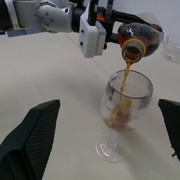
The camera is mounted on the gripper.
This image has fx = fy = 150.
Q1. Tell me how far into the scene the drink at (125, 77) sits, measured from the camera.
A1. 21.7 cm

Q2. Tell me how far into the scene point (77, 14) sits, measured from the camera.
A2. 24.5 cm

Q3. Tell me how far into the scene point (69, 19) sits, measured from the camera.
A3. 24.8 cm

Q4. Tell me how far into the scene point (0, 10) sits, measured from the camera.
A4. 23.5 cm

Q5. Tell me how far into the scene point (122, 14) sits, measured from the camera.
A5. 22.8 cm

